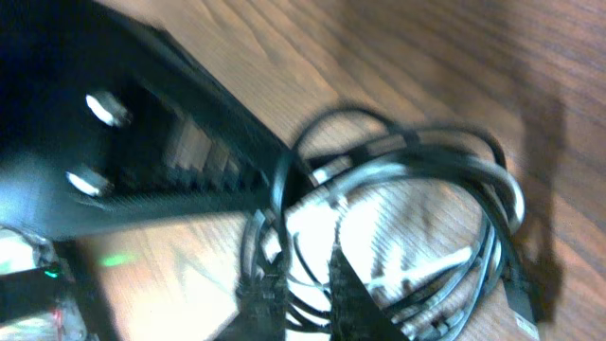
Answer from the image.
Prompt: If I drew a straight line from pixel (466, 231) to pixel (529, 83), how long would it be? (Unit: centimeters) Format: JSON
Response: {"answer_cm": 8.7}

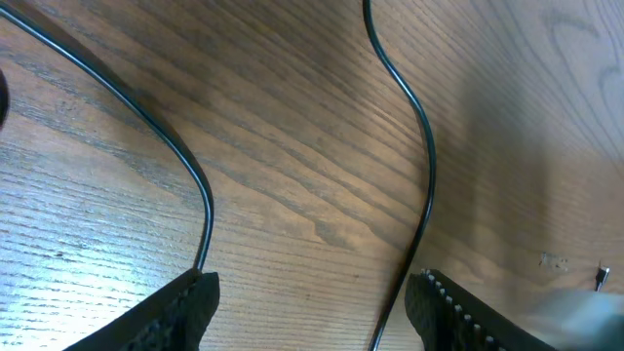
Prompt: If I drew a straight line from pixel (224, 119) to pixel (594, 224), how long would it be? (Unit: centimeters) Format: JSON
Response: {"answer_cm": 50.3}

